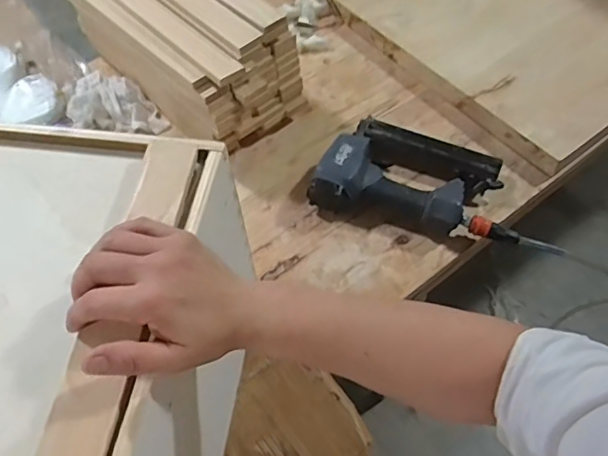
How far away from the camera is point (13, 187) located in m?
0.444

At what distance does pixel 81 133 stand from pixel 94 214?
8.4 cm

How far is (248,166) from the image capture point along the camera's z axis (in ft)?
2.575

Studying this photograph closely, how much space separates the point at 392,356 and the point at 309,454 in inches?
10.43

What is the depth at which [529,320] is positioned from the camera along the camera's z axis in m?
1.530

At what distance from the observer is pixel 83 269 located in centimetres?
34.7

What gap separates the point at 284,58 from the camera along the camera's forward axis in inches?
29.59

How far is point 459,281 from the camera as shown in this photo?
1537 mm

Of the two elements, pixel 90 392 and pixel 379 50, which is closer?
pixel 90 392

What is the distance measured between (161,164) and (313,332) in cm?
18.7

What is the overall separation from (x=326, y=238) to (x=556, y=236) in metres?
1.117

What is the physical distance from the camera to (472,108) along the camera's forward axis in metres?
0.810

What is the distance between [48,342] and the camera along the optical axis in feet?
1.237

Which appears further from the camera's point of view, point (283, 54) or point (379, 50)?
point (379, 50)

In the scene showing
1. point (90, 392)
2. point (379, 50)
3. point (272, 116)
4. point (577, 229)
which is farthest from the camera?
point (577, 229)

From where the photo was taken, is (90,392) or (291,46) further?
(291,46)

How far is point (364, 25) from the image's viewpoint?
0.912 m

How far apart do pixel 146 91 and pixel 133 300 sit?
59.2 cm

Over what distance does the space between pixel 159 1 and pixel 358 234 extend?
1.417 feet

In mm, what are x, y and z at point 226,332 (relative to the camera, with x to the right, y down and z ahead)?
(-52, 70, 358)

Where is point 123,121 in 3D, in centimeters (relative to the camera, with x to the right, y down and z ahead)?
(-27.6, -16.4, 81.8)

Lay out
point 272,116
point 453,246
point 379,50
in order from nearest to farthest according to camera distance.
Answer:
point 453,246
point 272,116
point 379,50

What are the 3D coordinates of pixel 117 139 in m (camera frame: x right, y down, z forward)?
(-0.161, -0.077, 0.461)
